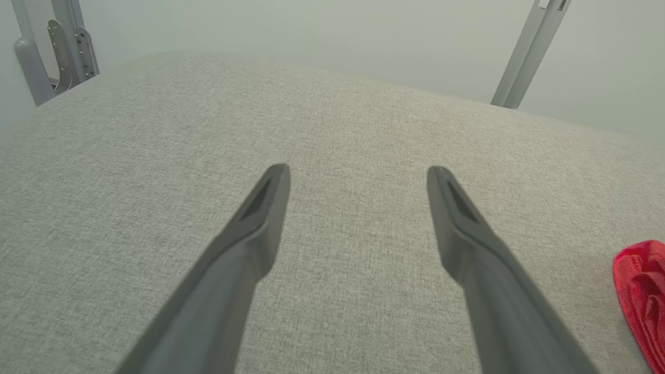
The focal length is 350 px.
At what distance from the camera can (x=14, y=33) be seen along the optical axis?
2.136 ft

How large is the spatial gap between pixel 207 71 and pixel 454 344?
0.38 m

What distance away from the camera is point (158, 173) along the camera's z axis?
26.0 cm

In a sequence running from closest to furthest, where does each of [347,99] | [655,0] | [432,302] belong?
[432,302] → [347,99] → [655,0]

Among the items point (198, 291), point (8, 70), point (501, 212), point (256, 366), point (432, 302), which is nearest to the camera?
point (198, 291)

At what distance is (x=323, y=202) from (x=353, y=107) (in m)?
0.16

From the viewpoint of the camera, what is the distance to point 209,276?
7.0cm

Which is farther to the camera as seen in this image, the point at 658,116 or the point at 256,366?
the point at 658,116

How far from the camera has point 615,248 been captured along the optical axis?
0.25m

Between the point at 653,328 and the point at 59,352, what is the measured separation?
0.33m

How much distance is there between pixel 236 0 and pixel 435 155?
610 mm

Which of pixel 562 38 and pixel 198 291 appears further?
pixel 562 38

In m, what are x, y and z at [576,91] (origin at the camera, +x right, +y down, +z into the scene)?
(0.548, -0.213, 0.722)

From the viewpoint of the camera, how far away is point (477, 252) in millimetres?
77

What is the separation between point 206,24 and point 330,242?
703 mm

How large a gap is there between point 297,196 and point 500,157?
0.21 metres

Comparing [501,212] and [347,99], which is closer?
[501,212]

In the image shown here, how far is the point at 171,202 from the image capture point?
0.790ft

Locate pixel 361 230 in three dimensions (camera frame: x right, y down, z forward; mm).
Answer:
(20, 30, 240)

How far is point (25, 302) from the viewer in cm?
18.4

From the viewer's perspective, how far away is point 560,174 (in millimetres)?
321

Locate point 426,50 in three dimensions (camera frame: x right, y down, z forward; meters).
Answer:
(0.204, -0.295, 0.710)

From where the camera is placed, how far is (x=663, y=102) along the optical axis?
0.70 m
